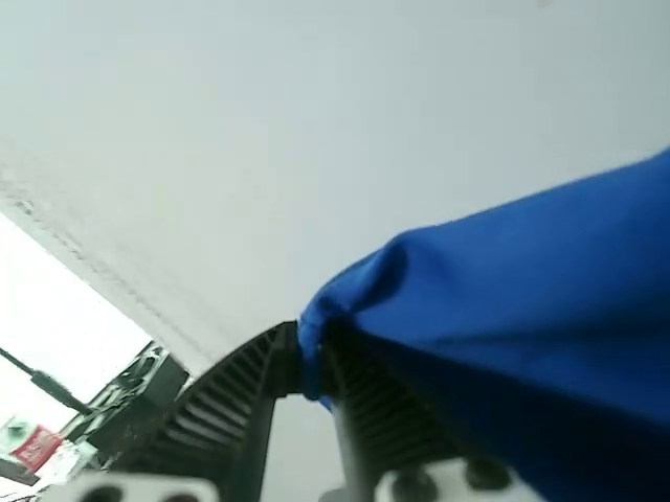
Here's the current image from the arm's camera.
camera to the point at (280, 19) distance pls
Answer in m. It's roughly 0.519 meters from the lens.
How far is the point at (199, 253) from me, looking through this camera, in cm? It's 68.2 centimeters away.
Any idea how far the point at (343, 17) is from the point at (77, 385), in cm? Somewhere around 118.0 centimeters.
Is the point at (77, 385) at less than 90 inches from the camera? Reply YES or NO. YES
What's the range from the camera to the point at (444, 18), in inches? Roughly 18.4 inches.
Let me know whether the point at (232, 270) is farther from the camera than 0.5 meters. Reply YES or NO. YES
